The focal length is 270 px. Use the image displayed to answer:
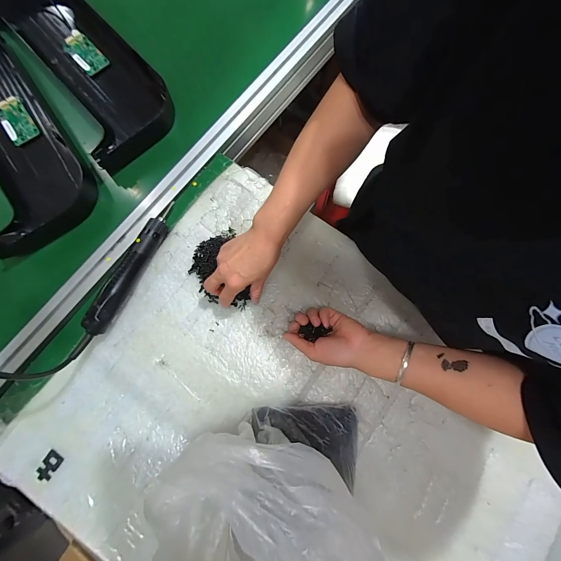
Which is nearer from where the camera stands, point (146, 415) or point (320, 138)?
point (320, 138)

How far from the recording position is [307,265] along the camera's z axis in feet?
1.478

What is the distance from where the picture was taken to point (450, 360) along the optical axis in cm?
30.9

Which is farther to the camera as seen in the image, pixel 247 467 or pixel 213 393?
pixel 213 393

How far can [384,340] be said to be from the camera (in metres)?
0.344

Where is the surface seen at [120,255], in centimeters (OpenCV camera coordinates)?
(-27.4, -4.2, 46.5)

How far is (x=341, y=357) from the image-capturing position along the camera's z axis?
1.144 feet

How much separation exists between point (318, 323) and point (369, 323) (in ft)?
0.336

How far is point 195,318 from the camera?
43.5 cm

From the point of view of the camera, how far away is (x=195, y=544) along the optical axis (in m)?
0.220

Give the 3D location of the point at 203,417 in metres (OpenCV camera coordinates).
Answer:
(-0.115, 0.205, 0.407)

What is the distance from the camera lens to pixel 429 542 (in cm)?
37.1

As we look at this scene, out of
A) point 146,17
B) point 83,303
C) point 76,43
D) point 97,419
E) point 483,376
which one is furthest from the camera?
point 146,17

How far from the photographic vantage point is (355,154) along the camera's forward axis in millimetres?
340

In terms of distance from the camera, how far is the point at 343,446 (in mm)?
356

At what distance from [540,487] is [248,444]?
45.5 centimetres

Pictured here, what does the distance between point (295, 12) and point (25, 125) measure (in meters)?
0.768

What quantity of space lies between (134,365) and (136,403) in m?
0.056

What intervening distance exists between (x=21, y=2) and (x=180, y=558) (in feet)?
3.214

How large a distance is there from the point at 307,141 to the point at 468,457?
0.483 m

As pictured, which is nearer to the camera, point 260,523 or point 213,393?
point 260,523

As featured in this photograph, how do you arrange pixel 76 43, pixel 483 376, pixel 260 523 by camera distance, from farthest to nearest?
1. pixel 76 43
2. pixel 483 376
3. pixel 260 523

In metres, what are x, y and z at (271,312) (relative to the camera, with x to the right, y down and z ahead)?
(-0.014, 0.051, 0.437)
